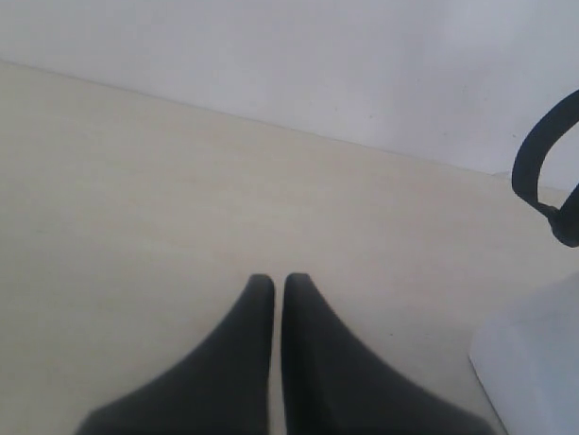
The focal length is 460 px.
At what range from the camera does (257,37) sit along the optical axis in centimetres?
62.4

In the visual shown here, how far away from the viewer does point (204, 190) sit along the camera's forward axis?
1.696 feet

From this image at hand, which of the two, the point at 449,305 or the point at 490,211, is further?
the point at 490,211

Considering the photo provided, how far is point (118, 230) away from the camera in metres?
0.43

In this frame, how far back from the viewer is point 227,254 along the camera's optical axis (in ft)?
1.43

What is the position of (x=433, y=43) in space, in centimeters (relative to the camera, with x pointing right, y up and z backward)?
(19.5, 23.7, -63.0)

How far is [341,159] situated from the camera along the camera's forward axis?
66.9 centimetres

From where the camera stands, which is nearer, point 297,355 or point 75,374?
point 297,355

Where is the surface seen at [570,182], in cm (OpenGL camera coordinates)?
(47.6, 5.9, -79.7)

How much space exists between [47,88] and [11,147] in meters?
0.17

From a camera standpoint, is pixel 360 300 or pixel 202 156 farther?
pixel 202 156

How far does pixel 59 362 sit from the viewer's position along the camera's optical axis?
0.31 metres

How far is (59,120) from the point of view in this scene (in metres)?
0.57

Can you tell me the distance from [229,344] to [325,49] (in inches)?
24.09

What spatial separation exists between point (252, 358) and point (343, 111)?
2.116 feet

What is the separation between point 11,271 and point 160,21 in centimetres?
39.4

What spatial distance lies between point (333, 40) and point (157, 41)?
0.789ft

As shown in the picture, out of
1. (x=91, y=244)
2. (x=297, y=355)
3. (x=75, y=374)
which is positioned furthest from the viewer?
(x=91, y=244)

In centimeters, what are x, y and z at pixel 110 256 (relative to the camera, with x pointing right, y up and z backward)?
(-15.3, -3.3, -39.9)

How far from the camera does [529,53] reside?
638mm

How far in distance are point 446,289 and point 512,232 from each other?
0.19 metres

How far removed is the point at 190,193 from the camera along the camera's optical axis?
0.51m

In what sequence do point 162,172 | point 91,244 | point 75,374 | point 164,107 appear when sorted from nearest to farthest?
point 75,374
point 91,244
point 162,172
point 164,107
